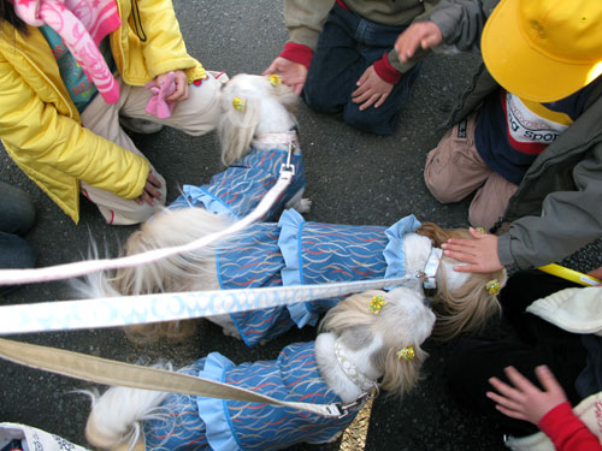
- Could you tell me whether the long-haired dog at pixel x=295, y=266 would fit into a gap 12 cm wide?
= no
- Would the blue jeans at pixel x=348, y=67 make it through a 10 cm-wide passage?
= no
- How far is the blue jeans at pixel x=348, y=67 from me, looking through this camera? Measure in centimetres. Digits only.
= 101.5
